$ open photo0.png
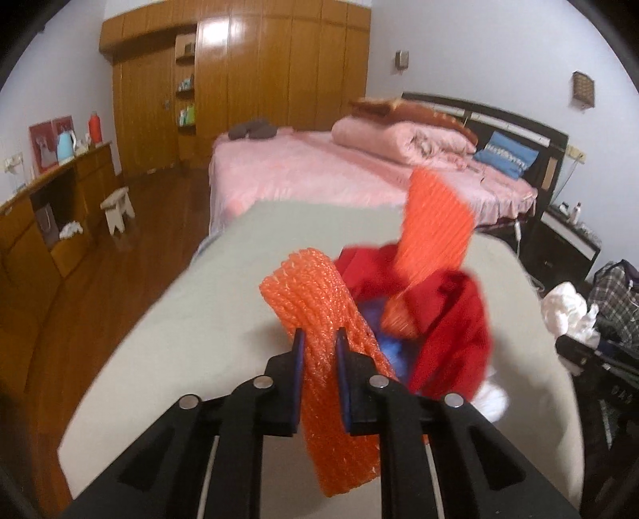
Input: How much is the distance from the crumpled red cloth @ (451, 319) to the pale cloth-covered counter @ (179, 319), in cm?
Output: 26.3 cm.
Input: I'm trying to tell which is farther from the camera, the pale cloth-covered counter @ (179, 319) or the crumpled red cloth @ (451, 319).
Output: The pale cloth-covered counter.
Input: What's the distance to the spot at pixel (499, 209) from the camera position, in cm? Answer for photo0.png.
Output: 99.9 cm.
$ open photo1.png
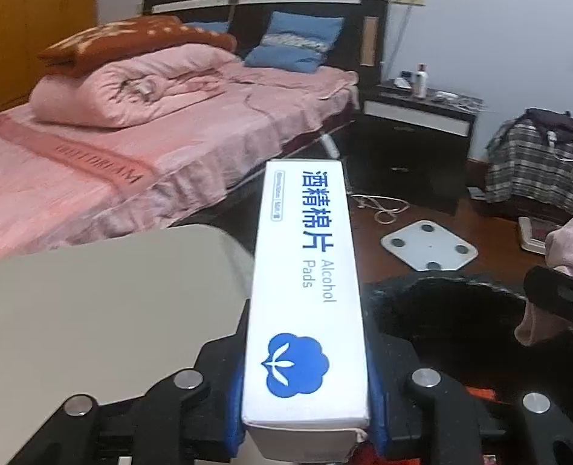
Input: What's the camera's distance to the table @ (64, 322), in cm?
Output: 36.6 cm.
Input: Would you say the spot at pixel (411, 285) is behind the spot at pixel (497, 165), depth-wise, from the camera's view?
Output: No.
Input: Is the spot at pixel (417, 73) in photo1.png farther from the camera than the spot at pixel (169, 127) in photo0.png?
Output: No.
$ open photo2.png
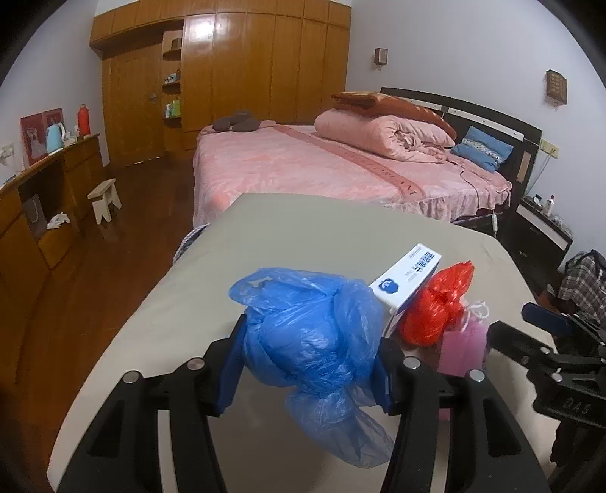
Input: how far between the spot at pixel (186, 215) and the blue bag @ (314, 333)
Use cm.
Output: 170.1 cm.
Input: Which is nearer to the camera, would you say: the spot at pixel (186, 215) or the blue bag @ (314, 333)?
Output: The blue bag @ (314, 333).
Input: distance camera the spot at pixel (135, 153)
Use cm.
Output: 249.1 cm.
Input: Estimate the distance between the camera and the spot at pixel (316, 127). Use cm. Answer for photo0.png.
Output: 291.4 cm.
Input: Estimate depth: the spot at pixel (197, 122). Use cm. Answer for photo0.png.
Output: 227.9 cm.
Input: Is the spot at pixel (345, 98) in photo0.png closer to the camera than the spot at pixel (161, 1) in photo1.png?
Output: No.
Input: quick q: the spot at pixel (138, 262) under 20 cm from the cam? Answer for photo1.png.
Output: No.
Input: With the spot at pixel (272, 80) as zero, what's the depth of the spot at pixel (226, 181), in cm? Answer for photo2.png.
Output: -173.8 cm.
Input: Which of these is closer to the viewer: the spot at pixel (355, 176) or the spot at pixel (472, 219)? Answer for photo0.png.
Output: The spot at pixel (472, 219).
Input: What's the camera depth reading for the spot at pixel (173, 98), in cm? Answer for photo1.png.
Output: 123.3 cm.
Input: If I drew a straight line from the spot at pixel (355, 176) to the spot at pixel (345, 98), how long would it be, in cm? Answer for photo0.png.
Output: 281.1 cm.
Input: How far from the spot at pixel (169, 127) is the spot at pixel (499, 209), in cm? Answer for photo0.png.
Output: 369.2 cm.
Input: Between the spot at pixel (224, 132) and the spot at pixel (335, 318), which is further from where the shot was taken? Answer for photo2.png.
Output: The spot at pixel (224, 132).
